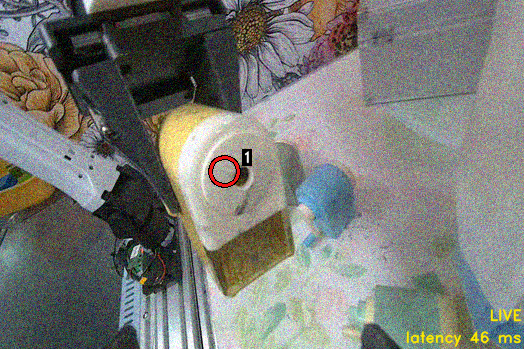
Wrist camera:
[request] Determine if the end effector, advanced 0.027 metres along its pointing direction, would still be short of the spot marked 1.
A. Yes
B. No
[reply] A
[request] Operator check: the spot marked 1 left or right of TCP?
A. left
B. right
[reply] A
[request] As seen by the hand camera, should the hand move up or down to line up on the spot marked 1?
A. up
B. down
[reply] A
